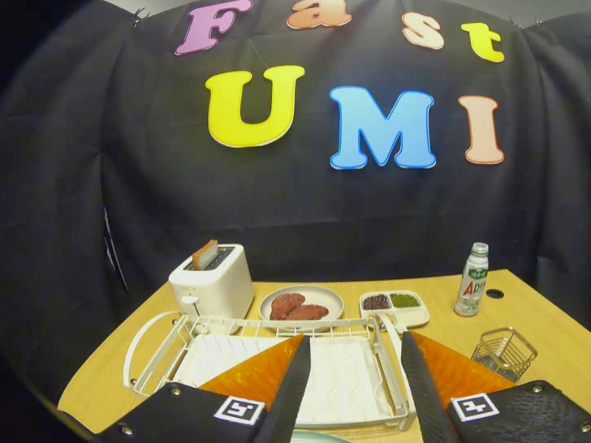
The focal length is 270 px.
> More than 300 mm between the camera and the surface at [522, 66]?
Yes
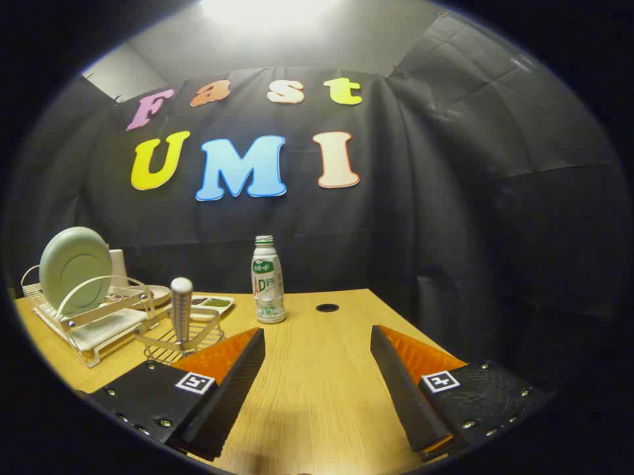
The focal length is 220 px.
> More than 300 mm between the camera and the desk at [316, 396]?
No
